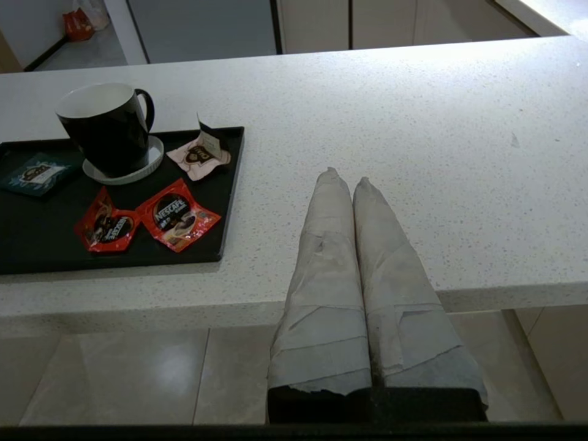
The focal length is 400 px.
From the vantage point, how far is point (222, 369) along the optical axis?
1187 mm

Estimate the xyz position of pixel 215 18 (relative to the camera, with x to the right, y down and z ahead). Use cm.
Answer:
(-31.9, -83.1, 164.0)

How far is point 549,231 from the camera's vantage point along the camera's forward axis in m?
0.374

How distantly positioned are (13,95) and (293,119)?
0.485 m

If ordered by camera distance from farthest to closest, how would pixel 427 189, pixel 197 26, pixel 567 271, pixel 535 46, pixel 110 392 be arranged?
pixel 197 26 → pixel 110 392 → pixel 535 46 → pixel 427 189 → pixel 567 271

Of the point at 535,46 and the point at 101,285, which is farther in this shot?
the point at 535,46

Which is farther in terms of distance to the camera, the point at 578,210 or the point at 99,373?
the point at 99,373

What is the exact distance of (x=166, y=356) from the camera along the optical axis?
1.232 metres

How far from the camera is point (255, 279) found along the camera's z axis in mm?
363

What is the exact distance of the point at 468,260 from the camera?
0.358 m

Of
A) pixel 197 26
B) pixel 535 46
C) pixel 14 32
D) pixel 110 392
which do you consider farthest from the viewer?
pixel 14 32

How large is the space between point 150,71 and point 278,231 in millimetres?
478

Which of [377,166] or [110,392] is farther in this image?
[110,392]

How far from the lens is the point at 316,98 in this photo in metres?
0.600

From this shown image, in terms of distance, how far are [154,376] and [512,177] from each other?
3.715 feet

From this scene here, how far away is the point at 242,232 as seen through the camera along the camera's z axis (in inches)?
16.16

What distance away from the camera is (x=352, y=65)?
67.3cm

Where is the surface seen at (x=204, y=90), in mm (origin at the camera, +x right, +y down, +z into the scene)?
(-143, -209, 643)

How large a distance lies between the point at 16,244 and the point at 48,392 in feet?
3.324

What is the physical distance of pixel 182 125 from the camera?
57.8cm

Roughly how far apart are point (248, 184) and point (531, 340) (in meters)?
1.044

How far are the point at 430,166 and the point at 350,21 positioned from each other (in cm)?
145.5

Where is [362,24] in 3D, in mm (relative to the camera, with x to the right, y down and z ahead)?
(297, -848, 1689)
